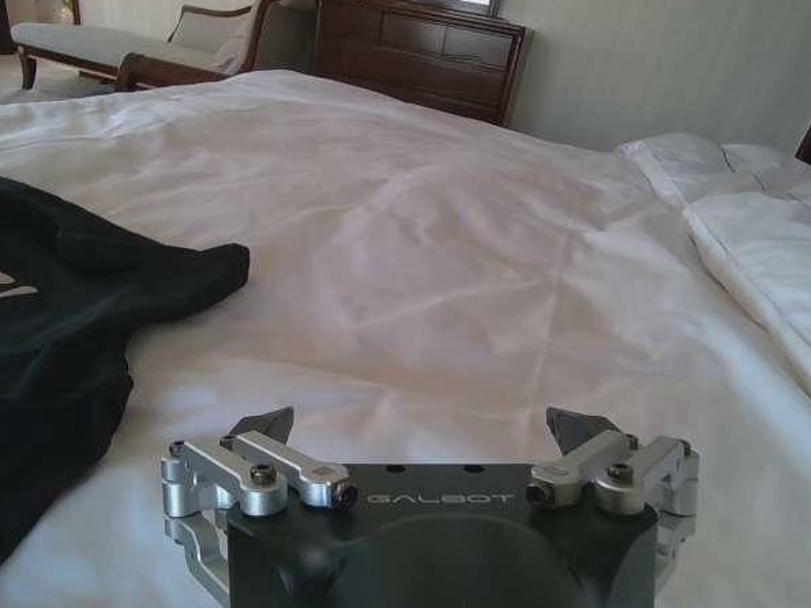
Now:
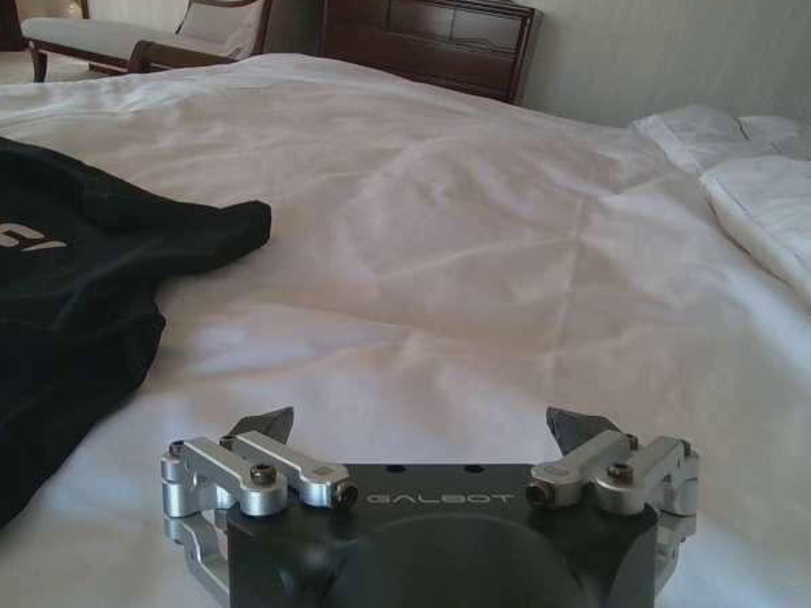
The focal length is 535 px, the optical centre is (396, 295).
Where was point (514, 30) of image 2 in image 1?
[505, 48]
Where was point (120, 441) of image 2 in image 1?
[80, 519]
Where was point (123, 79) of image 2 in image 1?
[109, 99]
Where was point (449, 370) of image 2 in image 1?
[421, 435]
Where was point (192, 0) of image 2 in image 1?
[184, 9]
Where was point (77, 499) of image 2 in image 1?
[29, 588]
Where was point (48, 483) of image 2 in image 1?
out of view
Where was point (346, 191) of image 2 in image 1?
[329, 227]
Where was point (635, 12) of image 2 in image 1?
[624, 33]
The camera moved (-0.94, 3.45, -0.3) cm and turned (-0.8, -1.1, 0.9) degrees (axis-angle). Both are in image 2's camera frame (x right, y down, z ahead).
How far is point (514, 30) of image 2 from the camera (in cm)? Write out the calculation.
Same point in image 1: (505, 48)
Lens distortion: small
Corrected for the turn = (505, 48) rotated by (0.8, 1.1, -0.9) degrees = (512, 36)
Shift in y = 36 − 30 = 6 px, too small to triangulate
Estimated depth ≈ 268.6 cm
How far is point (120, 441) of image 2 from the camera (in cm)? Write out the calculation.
Same point in image 1: (80, 519)
Lens distortion: small
Corrected for the turn = (80, 519) rotated by (0.8, 1.1, -0.9) degrees = (99, 513)
Shift in y = 513 − 441 = 72 px
Pixels from centre = 513 − 295 = 218 px
Depth = (focal length × move down − pixels from centre × move ahead) / shift = (535 × 3.45 − 218 × (-0.3)) / 72 = (1845.75 − (-65.4)) / 72 = 1911.15 / 72 = 26.5 cm
